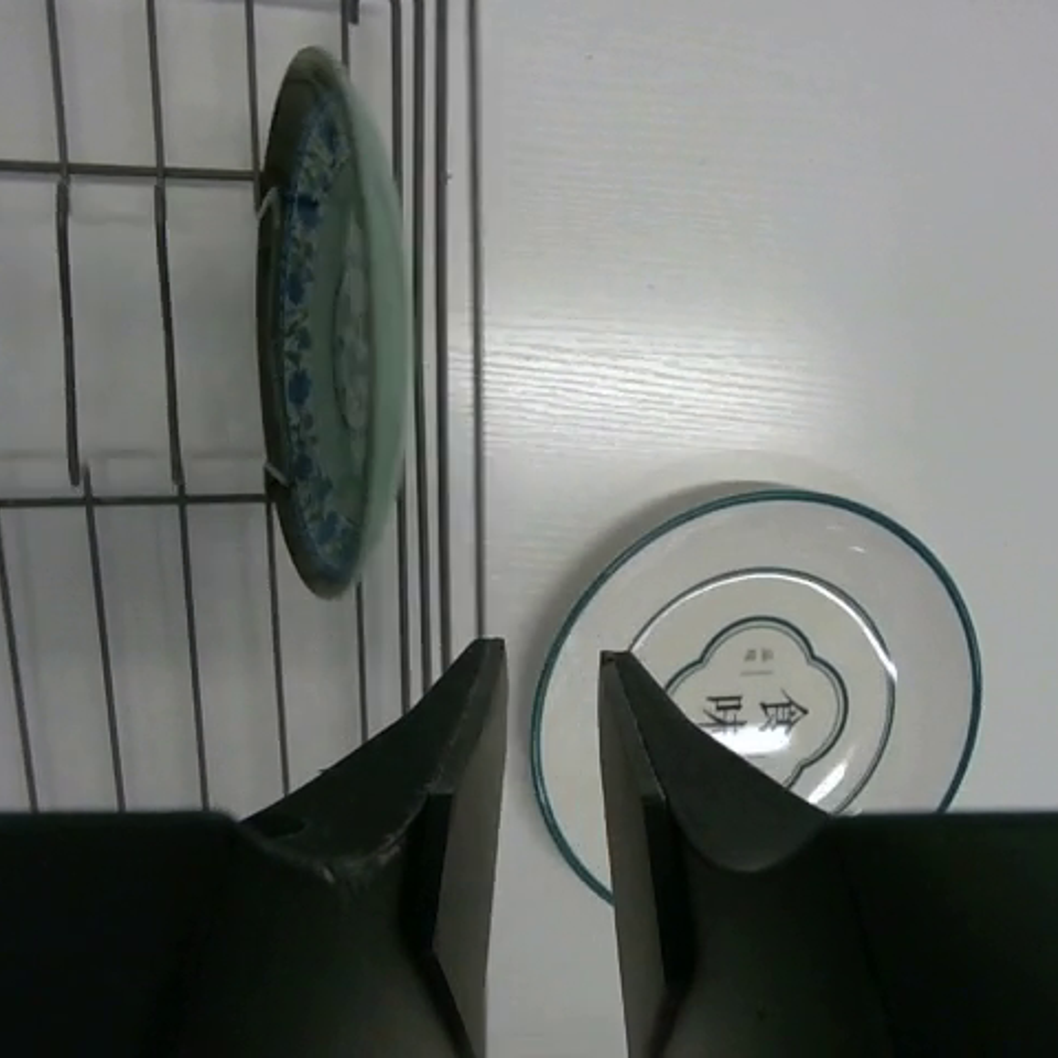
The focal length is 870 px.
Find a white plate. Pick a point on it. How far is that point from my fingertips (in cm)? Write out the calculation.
Where the fingertips would meet: pixel (544, 665), depth: about 14.9 cm
White plate: pixel (801, 627), depth: about 37.8 cm
Forward = object depth - fingertip depth = 37.8 - 14.9 = 22.9 cm
Right of the fingertips: about 10.8 cm
Down from the fingertips: about 1.7 cm
Straight-line distance = sqrt(forward^2 + right^2 + down^2) = sqrt(22.9^2 + 10.8^2 + 1.7^2) = 25.4 cm
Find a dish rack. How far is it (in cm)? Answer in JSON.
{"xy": [82, 627], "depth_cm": 32.4}
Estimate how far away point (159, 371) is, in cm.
31.3
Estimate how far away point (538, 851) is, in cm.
37.7
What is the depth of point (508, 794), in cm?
36.9
